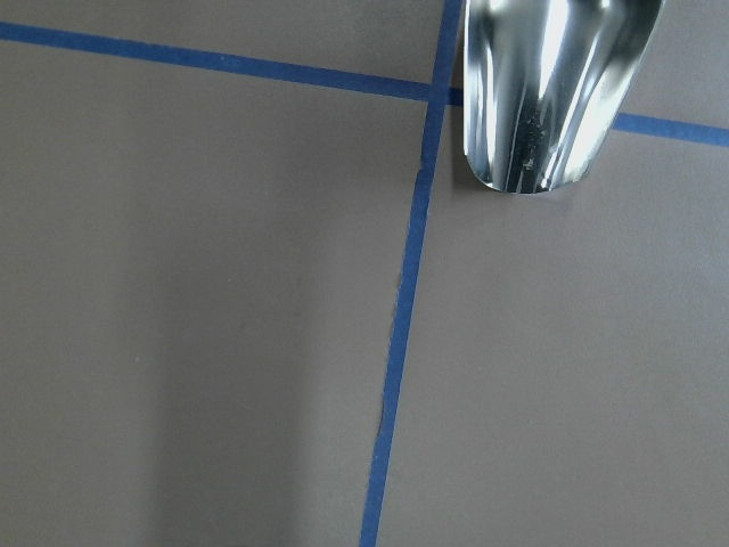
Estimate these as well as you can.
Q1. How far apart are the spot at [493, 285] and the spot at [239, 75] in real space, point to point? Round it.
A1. Roughly 19 centimetres.

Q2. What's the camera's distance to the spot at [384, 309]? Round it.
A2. I'd estimate 31 centimetres.

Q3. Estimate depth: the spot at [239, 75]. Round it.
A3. Somewhere near 30 centimetres.

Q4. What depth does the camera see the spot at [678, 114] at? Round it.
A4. That's 30 centimetres.

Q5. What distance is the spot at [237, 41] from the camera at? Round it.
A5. 30 centimetres from the camera.

